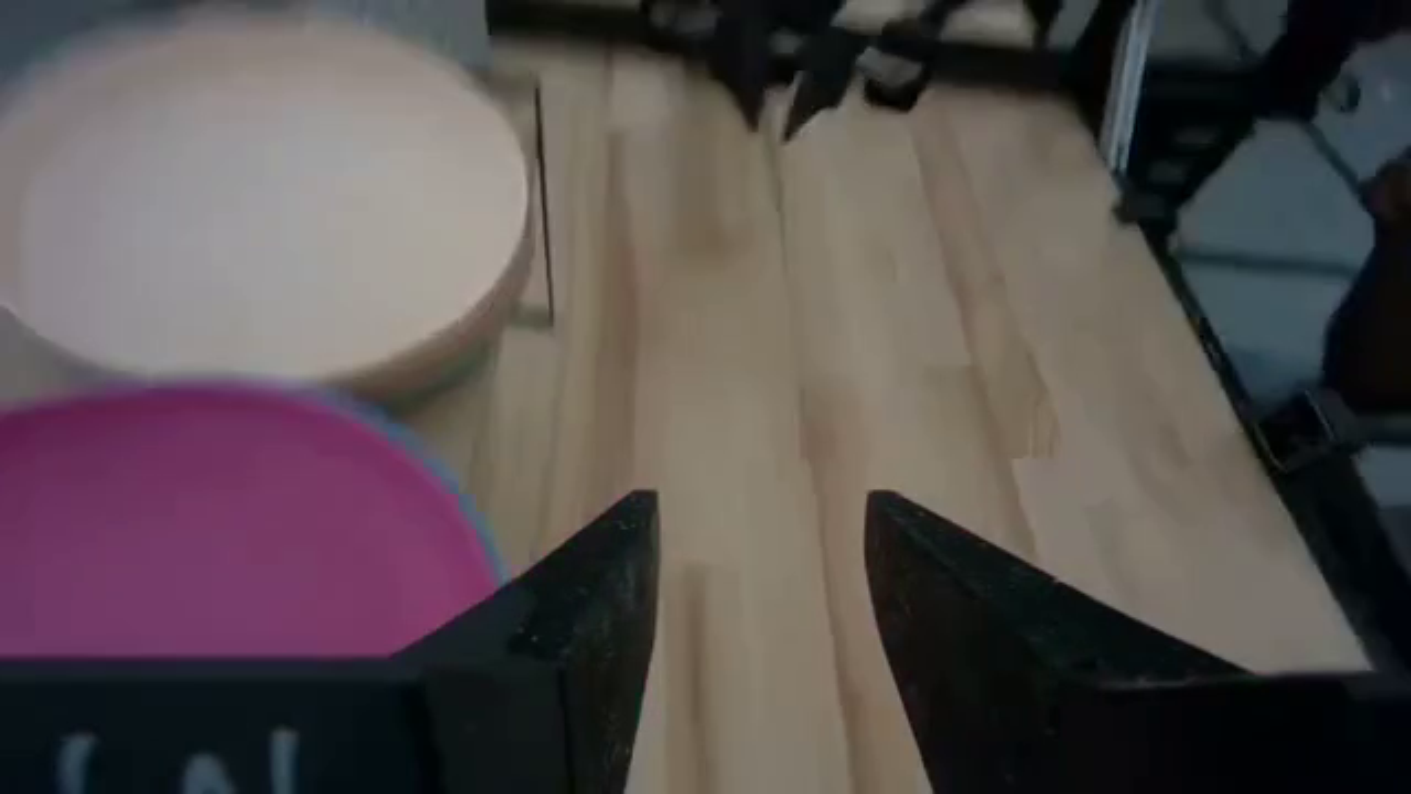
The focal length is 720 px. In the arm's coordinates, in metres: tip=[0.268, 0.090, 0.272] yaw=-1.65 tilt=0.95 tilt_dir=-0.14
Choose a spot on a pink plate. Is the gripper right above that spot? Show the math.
Pink plate: at (228, 528)
Going straight down, the gripper lands at: (682, 775)
Error right in the picture ≈ -0.140 m
Error up in the picture ≈ 0.038 m
Picture right, in the arm's axes = (cos(yaw), sin(yaw)) = (cos(-1.65), sin(-1.65)) = (-0.079, -0.997)
Picture up, in the arm's axes = (-sin(yaw), cos(yaw)) = (0.997, -0.079)
Move = error right * picture right + error up * picture up = -0.140 * (-0.079, -0.997) + 0.038 * (0.997, -0.079) = (0.049, 0.137) m
New position = tip + move = (0.268, 0.090) + (0.049, 0.137) = (0.317, 0.227) m
Distance to move = sqrt(0.049^2 + 0.137^2) = 0.145 m
Lined up (within 0.02 m)? 0.145 >= 0.02, so no
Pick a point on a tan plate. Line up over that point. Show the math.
Tan plate: at (267, 175)
Going straight down, the gripper lands at: (682, 775)
Error right in the picture ≈ -0.174 m
Error up in the picture ≈ 0.179 m
Picture right, in the arm's axes = (cos(yaw), sin(yaw)) = (cos(-1.65), sin(-1.65)) = (-0.079, -0.997)
Picture up, in the arm's axes = (-sin(yaw), cos(yaw)) = (0.997, -0.079)
Move = error right * picture right + error up * picture up = -0.174 * (-0.079, -0.997) + 0.179 * (0.997, -0.079) = (0.192, 0.159) m
New position = tip + move = (0.268, 0.090) + (0.192, 0.159) = (0.460, 0.249) m
Distance to move = sqrt(0.192^2 + 0.159^2) = 0.249 m
Lined up to begin with (within 0.02 m)? 0.249 >= 0.02, so no
